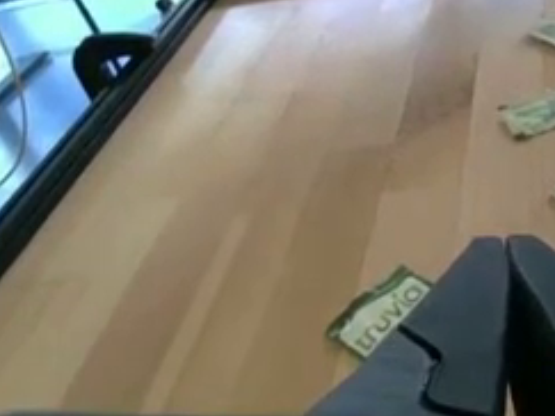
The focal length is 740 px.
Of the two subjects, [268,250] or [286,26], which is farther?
[286,26]

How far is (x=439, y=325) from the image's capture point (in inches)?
2.93

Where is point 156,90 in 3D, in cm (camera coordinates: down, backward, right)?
(-10.3, -66.6, -10.2)

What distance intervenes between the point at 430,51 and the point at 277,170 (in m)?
0.16

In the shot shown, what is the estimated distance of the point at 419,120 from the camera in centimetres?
48.7

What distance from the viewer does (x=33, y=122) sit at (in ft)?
10.43

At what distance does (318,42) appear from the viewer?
63.4 cm

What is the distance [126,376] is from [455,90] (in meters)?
0.28

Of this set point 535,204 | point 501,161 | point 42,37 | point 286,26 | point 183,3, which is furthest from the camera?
point 42,37

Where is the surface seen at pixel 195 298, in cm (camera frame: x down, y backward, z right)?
(4.8, -42.6, -4.2)

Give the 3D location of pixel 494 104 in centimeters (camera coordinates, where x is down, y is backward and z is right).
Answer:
(-6.8, -46.9, 14.3)

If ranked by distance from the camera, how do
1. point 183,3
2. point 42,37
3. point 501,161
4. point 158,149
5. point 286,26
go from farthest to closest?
point 42,37 > point 183,3 > point 286,26 > point 158,149 > point 501,161

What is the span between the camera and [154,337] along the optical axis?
416mm

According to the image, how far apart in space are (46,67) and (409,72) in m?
3.34

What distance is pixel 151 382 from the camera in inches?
15.29

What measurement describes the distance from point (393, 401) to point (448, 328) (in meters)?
0.01

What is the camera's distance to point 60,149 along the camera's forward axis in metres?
0.60

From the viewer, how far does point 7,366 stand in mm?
441

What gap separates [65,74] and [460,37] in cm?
314.6

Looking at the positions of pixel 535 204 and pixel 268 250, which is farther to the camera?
pixel 268 250

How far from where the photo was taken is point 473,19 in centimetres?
56.9

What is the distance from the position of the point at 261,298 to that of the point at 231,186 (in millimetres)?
117

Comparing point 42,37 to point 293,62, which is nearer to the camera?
point 293,62
